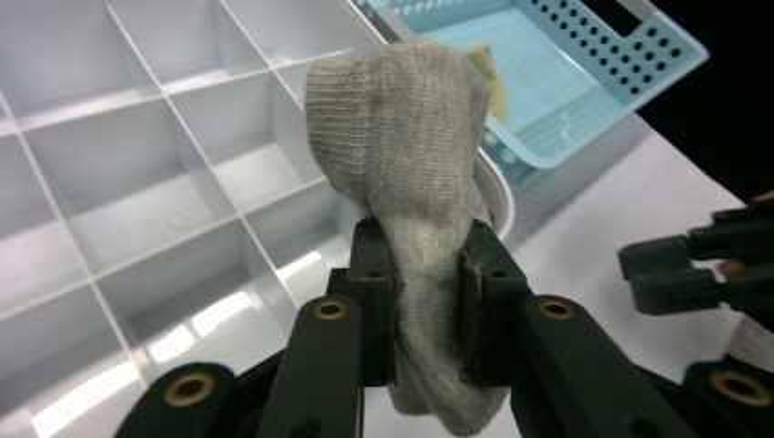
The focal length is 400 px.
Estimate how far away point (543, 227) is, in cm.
31.1
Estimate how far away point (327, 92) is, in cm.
8.4
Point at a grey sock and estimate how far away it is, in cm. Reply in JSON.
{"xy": [411, 172], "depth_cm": 8.4}
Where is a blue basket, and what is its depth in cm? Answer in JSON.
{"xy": [658, 62], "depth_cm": 37.2}
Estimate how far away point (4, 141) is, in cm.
17.2
